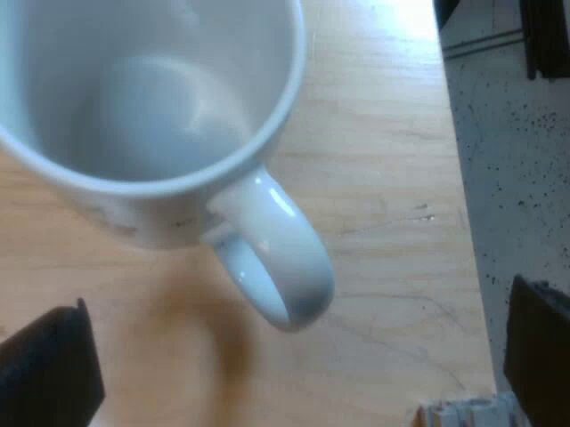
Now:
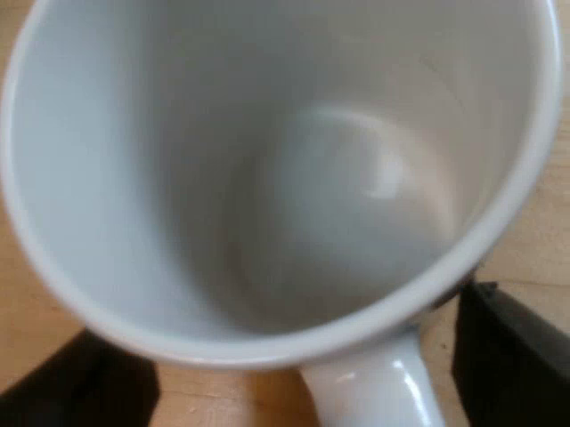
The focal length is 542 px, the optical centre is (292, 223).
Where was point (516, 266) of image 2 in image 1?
[283, 159]
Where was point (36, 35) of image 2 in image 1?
out of view
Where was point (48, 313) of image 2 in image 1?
out of view
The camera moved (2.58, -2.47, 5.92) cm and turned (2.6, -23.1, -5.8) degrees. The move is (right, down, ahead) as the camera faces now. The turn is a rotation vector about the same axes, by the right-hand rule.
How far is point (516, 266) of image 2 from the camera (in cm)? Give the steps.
Match in image 1: (283, 159)
Lens distortion: small
Without the rotation = (283, 159) rotated by (-2.6, 23.1, 5.8) degrees = (518, 191)
Shift in y = 191 - 266 = -75 px
Pixels from centre = 191 - 223 = -32 px
Depth = (focal length * move down - pixels from centre * move ahead) / shift = (542 * (-2.47) - (-32) * 5.92) / (-75) = (-1338.74 - (-189.44)) / (-75) = -1149.3 / (-75) = 15.3 cm
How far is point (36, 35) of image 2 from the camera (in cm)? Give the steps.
Match in image 1: out of view, so can't triangulate
Estimated depth: about 9.4 cm
